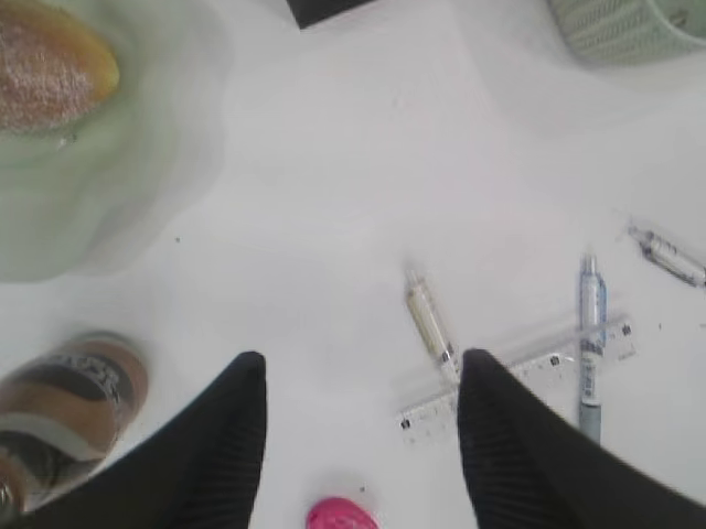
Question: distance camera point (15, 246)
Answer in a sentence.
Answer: In this image, the depth of point (15, 246) is roughly 29.5 cm.

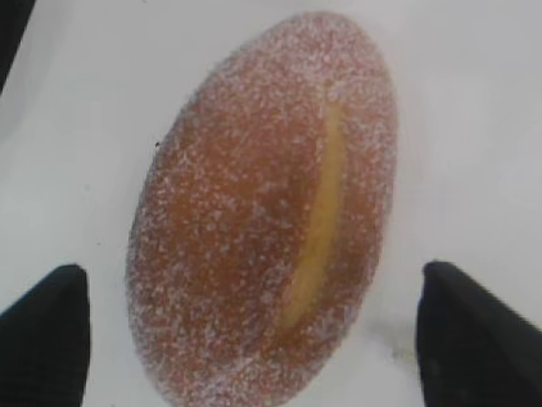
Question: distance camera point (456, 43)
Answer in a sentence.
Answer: In this image, the depth of point (456, 43) is roughly 19.3 cm.

